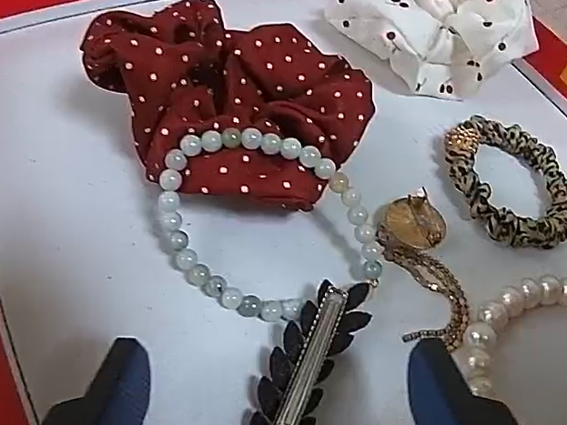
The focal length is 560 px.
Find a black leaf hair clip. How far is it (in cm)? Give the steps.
Position in the image: (287, 395)
Edge pixels: (262, 376), (319, 401)
Apparent size = sqrt((319 - 262)^2 + (401 - 376)^2) = 62 px
True size: about 1.6 cm
Distance from the camera = focal length * true size / apparent size = 560 * 1.6 / 62 = 14.5 cm
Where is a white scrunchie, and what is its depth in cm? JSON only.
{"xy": [444, 42], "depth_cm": 21.6}
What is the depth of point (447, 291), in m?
0.17
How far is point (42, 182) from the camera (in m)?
0.17
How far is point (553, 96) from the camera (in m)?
0.25
